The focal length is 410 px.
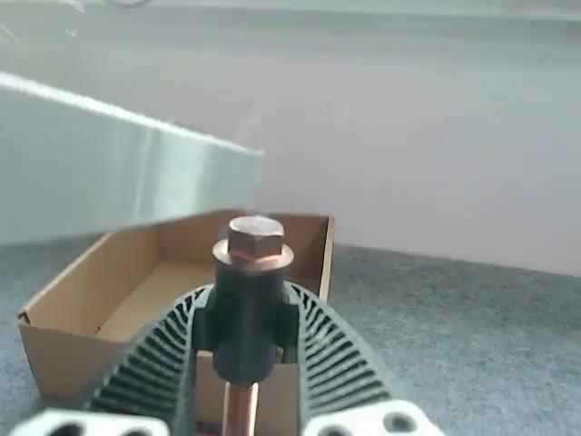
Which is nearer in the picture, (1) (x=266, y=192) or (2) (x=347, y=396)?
(2) (x=347, y=396)

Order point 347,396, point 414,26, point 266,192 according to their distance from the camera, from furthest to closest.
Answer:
point 266,192 → point 414,26 → point 347,396

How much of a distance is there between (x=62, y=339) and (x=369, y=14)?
13.59 inches

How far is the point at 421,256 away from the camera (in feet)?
1.528

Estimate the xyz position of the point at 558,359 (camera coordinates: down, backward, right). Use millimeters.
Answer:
(112, -314, 209)

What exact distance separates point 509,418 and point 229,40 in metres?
0.388

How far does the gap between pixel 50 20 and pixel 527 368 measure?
54.9 cm

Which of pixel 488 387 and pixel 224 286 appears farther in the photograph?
pixel 488 387

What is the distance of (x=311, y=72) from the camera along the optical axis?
401 mm

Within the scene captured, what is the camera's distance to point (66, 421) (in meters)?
0.070

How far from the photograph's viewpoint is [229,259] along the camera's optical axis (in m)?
0.102

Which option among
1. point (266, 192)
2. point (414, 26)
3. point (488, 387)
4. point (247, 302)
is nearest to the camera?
point (247, 302)

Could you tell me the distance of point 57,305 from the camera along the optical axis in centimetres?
28.1

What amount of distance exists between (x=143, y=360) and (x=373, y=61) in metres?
0.361

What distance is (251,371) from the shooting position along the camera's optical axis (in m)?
0.110

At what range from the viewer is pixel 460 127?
0.390 meters

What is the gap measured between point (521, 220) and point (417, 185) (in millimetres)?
105

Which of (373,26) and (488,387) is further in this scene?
(373,26)

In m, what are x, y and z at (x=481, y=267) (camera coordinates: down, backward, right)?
(0.060, -0.445, 0.212)

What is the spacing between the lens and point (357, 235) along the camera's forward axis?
0.457 meters

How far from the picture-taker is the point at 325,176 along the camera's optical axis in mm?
438

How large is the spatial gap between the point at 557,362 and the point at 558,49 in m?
0.253

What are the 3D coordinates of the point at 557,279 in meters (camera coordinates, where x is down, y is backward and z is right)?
(0.069, -0.422, 0.279)
